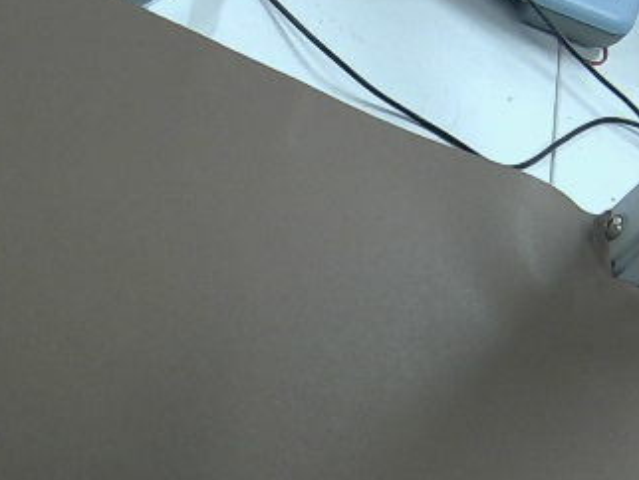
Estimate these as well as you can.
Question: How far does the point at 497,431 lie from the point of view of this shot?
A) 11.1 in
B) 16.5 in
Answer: A

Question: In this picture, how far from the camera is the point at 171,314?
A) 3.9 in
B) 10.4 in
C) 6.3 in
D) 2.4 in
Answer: B

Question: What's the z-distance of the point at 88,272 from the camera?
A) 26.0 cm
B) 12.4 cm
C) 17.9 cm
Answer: A

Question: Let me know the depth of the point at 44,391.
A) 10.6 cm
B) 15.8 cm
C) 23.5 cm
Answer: C

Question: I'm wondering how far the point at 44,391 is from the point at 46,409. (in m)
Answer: 0.005 m

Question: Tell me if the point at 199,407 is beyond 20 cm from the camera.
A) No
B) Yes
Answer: B

